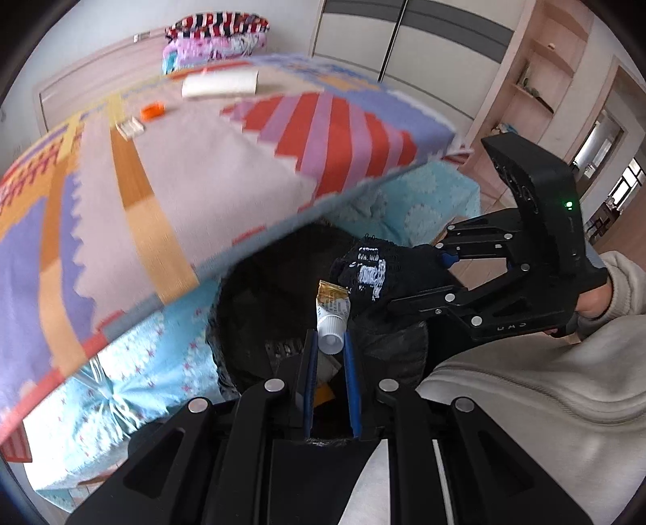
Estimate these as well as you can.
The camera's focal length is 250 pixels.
The z-distance from the camera to the point at <437, 428> is 6 cm.
The picture puts the white cap at pixel <333, 319> at a depth of 13 cm.
From where the picture was taken, the black-lined bin at pixel <259, 291> is about 28 cm away.
Along the camera's viewing axis, the orange cap at pixel <152, 111> is 18 cm out.
The depth of the cloth at pixel <376, 271> is 17 cm.
The depth at the white roll at pixel <220, 83> is 22 cm.
The real-world distance between the white roll at pixel <220, 83> and the black-lined bin at pixel <259, 291> is approximately 27 cm.
